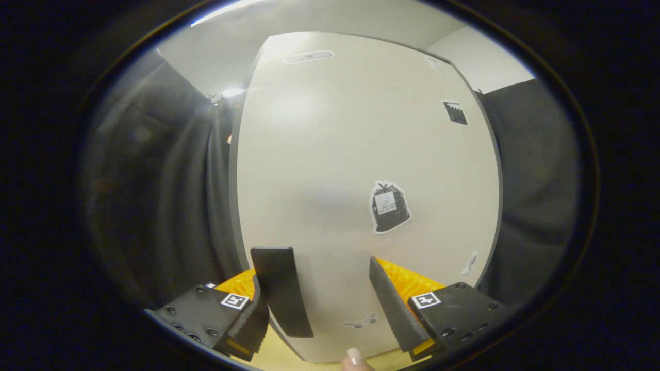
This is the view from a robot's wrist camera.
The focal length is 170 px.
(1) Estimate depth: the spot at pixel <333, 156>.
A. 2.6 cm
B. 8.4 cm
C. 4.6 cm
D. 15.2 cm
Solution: D
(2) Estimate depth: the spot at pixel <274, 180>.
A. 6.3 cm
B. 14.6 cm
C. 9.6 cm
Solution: B
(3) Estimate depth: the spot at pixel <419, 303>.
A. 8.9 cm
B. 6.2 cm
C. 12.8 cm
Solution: B
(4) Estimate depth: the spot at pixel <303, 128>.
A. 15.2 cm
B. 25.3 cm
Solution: A
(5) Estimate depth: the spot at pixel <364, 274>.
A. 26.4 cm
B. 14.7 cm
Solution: B
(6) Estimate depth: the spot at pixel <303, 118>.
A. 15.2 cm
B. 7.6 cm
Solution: A
